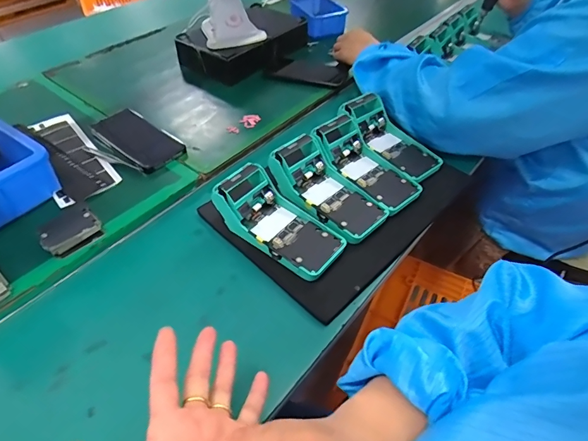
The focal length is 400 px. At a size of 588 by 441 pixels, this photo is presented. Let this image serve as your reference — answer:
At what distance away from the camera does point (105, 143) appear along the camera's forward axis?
0.642 metres

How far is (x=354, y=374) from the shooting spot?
32.7 centimetres

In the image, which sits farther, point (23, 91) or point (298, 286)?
point (23, 91)

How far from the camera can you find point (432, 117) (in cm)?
59.3

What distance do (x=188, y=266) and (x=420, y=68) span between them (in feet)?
1.458

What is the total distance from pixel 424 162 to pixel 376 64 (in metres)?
0.198

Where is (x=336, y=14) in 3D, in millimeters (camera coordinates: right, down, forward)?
(91, -442, 855)

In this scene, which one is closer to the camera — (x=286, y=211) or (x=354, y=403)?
(x=354, y=403)

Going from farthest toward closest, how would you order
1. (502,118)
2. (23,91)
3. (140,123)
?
1. (23,91)
2. (140,123)
3. (502,118)

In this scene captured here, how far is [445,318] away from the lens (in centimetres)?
34.8

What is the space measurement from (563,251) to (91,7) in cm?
221.5

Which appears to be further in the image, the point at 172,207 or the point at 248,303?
the point at 172,207

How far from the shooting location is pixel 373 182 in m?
0.578

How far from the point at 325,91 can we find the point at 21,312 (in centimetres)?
59.1

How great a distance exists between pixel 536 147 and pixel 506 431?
1.609 feet

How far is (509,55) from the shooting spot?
506 mm

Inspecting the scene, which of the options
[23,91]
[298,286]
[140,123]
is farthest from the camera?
[23,91]

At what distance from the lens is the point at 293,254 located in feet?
1.626

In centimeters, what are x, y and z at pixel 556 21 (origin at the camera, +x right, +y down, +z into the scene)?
(31.1, -23.6, 47.3)

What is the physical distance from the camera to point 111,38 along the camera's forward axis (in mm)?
1997

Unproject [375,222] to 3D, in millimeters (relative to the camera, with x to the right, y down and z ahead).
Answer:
(105, 2, 517)

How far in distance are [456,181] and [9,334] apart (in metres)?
0.601

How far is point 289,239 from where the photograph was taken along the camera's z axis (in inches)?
19.97
